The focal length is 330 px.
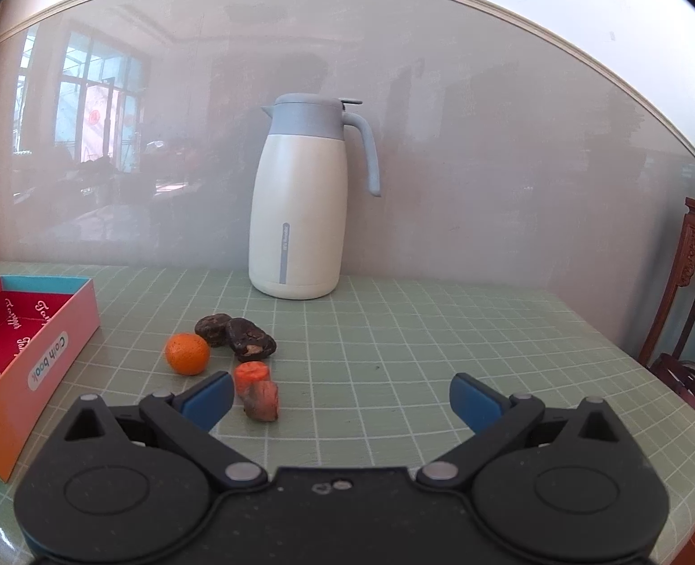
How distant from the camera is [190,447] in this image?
0.196 feet

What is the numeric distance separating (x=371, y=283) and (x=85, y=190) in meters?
0.53

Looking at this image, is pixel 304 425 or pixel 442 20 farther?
pixel 442 20

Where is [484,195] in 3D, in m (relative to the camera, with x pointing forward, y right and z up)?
(0.543, 0.242, 0.155)

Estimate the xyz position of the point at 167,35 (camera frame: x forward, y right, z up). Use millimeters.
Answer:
(376, -291, 409)

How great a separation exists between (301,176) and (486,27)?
456mm

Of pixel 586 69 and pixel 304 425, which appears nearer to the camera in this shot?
pixel 304 425

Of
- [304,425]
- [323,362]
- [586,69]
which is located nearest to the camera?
[304,425]

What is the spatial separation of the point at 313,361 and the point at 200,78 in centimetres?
45.6

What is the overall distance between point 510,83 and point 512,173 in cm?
17.3

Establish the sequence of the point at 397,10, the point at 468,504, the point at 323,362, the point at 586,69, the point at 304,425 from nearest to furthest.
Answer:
1. the point at 468,504
2. the point at 304,425
3. the point at 323,362
4. the point at 397,10
5. the point at 586,69

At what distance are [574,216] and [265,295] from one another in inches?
24.82

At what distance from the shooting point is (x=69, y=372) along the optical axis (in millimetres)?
220

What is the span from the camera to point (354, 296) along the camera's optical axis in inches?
18.13

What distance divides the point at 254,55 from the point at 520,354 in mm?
564

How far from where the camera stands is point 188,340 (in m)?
0.25

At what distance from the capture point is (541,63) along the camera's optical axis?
46.4 centimetres

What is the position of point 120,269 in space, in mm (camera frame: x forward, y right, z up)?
(444, -360, 25)

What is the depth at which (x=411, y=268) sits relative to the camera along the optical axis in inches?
22.36

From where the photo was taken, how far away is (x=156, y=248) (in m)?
0.50

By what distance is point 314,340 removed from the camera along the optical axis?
0.34 meters

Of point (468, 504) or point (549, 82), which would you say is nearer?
point (468, 504)

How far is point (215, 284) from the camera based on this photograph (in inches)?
17.52
